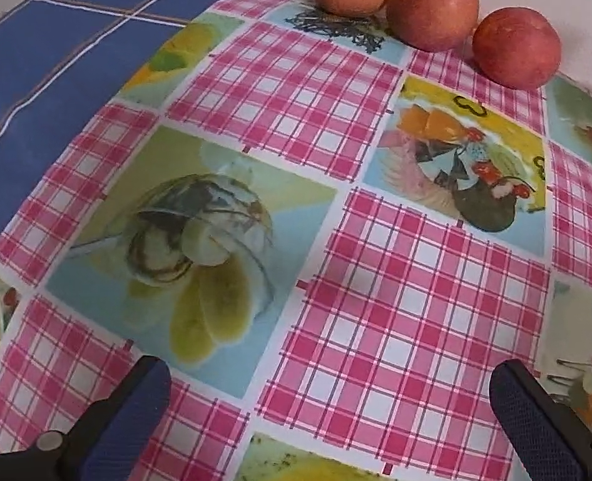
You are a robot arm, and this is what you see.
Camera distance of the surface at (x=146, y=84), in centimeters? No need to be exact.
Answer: 23
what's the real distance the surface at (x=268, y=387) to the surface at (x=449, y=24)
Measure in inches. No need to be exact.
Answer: 11
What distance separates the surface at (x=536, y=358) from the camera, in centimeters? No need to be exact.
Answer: 16
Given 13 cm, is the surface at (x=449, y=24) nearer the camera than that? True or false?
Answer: false
